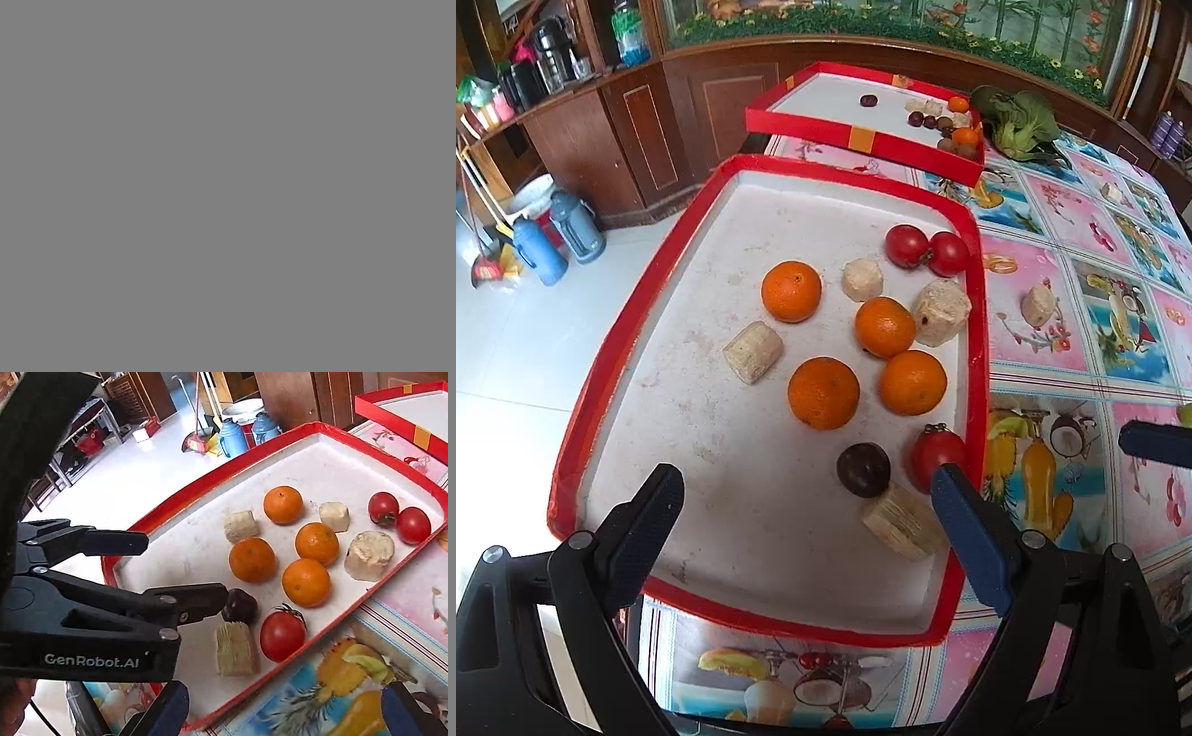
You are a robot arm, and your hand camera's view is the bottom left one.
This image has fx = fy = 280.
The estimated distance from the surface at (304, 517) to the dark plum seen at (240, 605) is 0.114 m.
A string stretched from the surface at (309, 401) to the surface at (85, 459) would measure 3.259 m.
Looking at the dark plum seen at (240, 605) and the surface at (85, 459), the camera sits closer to the dark plum seen at (240, 605).
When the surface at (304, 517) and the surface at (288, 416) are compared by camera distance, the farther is the surface at (288, 416).
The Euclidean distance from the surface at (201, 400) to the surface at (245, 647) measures 2.283 m.
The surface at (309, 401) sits 1.310 m from the camera.
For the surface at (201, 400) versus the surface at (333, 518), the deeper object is the surface at (201, 400).
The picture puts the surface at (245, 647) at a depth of 0.183 m.
